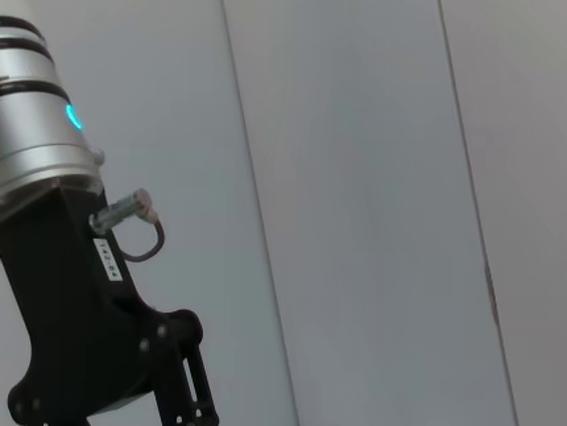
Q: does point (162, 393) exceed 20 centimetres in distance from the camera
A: yes
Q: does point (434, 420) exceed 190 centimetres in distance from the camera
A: no
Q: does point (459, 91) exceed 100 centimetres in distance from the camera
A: no
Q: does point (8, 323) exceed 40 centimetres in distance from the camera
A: yes
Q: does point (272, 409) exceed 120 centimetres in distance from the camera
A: no
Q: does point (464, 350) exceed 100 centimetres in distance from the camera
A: no
